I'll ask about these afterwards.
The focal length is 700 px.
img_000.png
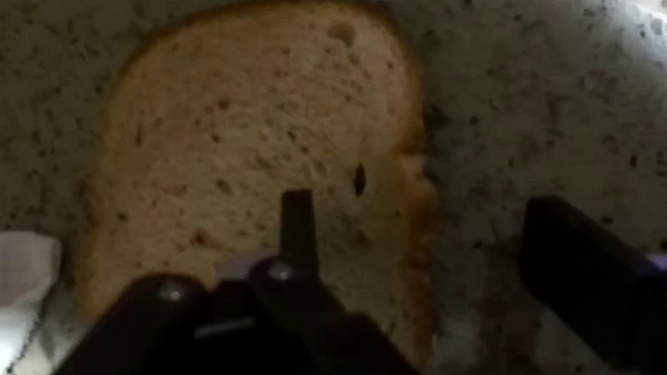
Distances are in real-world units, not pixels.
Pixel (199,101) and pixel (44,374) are 98 mm apart.
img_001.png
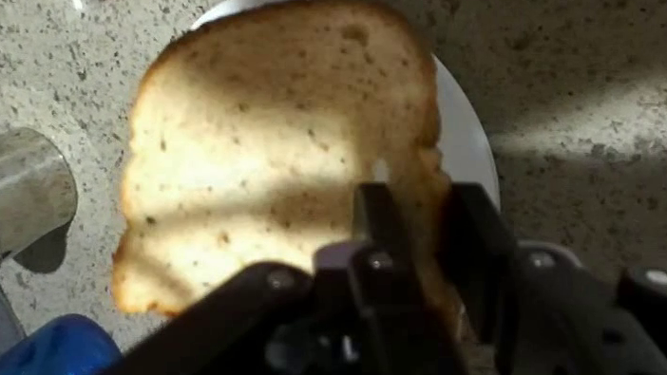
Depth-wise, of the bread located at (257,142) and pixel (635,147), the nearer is the bread located at (257,142).
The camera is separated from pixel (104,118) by 484 mm.
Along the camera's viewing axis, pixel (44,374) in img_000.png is 204 mm out.
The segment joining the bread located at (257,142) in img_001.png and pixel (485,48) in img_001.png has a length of 201 mm.
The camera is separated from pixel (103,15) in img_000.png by 197 mm.
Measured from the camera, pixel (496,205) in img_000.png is 168 mm away.
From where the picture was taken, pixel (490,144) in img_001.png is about 362 mm away.
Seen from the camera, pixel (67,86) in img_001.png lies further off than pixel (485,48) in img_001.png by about 147 mm.
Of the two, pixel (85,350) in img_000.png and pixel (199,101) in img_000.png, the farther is pixel (199,101) in img_000.png.
